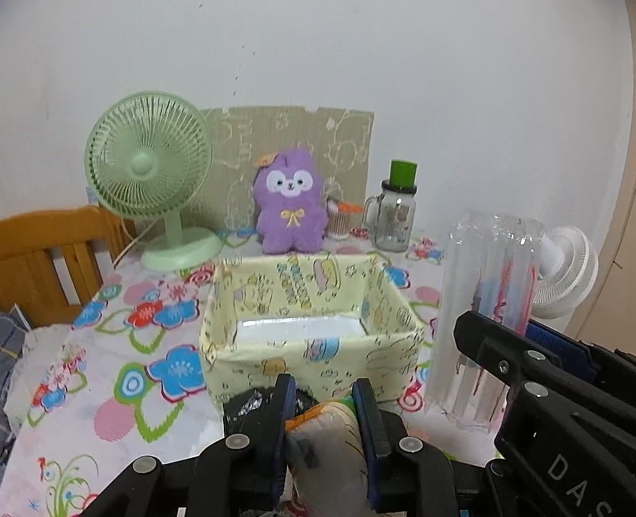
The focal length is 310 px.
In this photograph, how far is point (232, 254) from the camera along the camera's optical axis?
1.944 ft

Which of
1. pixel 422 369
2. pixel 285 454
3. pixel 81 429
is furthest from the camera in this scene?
pixel 422 369

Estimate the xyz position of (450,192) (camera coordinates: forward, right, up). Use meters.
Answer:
(0.748, 0.345, 0.182)

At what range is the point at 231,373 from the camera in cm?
23.1

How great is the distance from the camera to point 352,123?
642 mm

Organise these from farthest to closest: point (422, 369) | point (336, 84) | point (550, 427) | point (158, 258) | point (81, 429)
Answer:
point (336, 84) → point (158, 258) → point (422, 369) → point (81, 429) → point (550, 427)

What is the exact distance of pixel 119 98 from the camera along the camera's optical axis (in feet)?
1.69

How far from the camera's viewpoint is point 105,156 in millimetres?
378

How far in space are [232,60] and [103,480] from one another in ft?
2.37

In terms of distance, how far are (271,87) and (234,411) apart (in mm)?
613

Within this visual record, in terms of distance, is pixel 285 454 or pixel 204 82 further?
pixel 204 82

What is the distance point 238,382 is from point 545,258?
31.61 inches

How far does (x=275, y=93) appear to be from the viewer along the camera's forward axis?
58.9 cm

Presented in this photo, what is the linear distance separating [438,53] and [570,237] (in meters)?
0.60

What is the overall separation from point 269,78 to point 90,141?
1.238ft

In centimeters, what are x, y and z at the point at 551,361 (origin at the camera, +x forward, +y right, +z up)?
(7.6, 7.8, -3.0)

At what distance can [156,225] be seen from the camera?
657 millimetres

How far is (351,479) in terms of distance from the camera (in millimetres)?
71

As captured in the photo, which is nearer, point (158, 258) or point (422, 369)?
point (422, 369)

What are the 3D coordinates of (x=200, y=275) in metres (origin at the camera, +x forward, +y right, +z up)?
(0.518, -0.209, -0.025)

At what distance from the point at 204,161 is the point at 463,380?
462 mm

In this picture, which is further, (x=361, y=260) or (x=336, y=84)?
(x=336, y=84)

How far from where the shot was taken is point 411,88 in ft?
2.02
